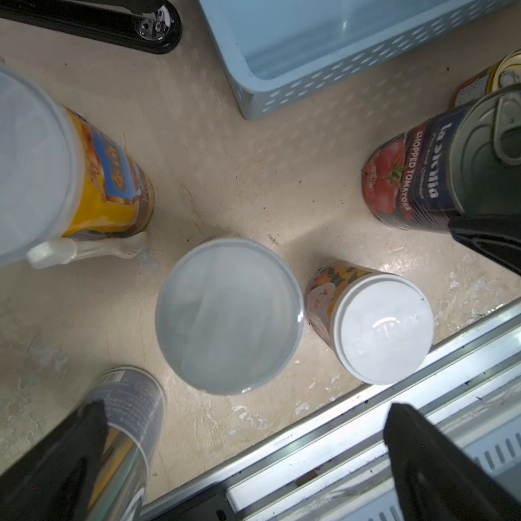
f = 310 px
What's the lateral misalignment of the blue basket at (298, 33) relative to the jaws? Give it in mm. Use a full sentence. Laterally, the blue basket at (298, 33) lies away from the gripper tips by 38 mm right.
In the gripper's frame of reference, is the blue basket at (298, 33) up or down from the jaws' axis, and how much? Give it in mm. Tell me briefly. You'd move 119 mm up.
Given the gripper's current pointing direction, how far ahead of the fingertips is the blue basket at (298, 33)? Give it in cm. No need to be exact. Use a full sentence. In the pointing direction, the distance still to close between the jaws and the blue basket at (298, 33) is 22 cm.
